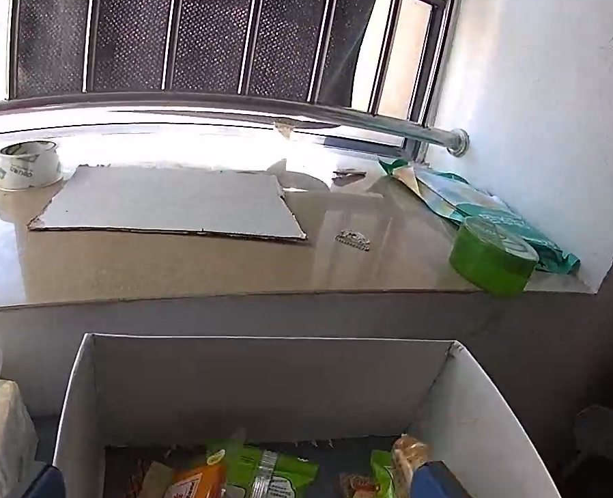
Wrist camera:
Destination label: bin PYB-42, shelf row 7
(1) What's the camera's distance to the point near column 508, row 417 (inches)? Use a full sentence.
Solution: Relative to the camera, the point near column 508, row 417 sits at a depth of 10.2 in.
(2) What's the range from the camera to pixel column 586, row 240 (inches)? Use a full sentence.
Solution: In camera coordinates, pixel column 586, row 240 has a depth of 23.8 in.
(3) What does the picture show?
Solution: An open box holding colourful packets sits below a window ledge with a roll of tape, a flat white board, a green round item and a teal packet on it.
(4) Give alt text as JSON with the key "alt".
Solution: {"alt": "Open box of packets below a barred window ledge with assorted items"}
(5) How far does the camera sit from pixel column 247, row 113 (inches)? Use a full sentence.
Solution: The distance from the camera to pixel column 247, row 113 is 27.3 in.
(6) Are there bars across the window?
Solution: Yes, there are bars.
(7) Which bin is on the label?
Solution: PYB-42
